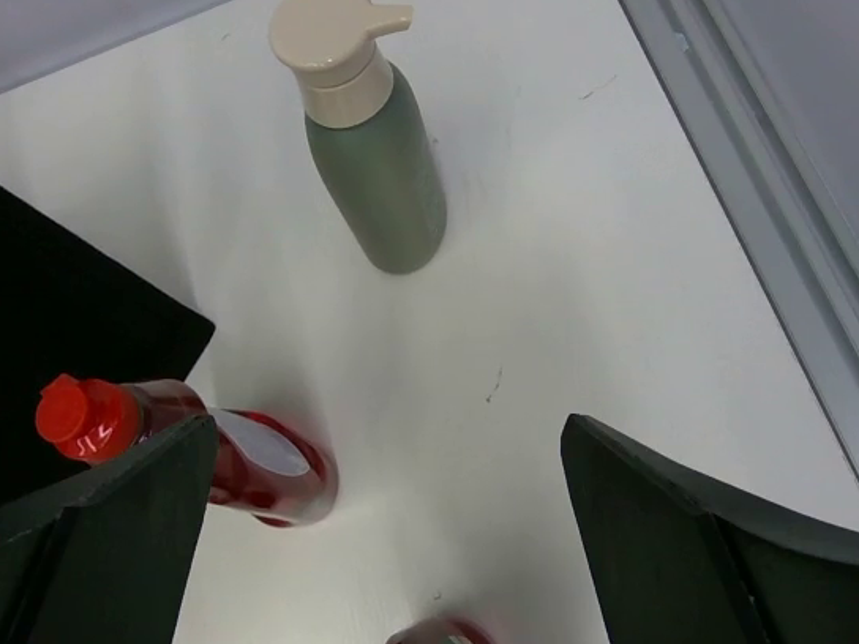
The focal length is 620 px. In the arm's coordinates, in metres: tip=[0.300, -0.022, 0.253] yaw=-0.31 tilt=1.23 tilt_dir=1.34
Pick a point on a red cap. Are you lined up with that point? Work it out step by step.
Red cap: pixel (90, 419)
Spot straight below the gripper: (482, 516)
Error right in the image ≈ -0.116 m
Error up in the image ≈ 0.019 m
Image right, in the arm's axes = (cos(yaw), sin(yaw)) = (cos(-0.31), sin(-0.31)) = (0.952, -0.305)
Image up, in the arm's axes = (-sin(yaw), cos(yaw)) = (0.305, 0.952)
Move = error right * image right + error up * image up = -0.116 * (0.952, -0.305) + 0.019 * (0.305, 0.952) = (-0.105, 0.053) m
Goal = tip + move = (0.300, -0.022) + (-0.105, 0.053) = (0.195, 0.031) m
Length of the move = sqrt((-0.105)^2 + 0.053^2) = 0.118 m
Lined up (within 0.02 m)? 0.118 >= 0.02, so no
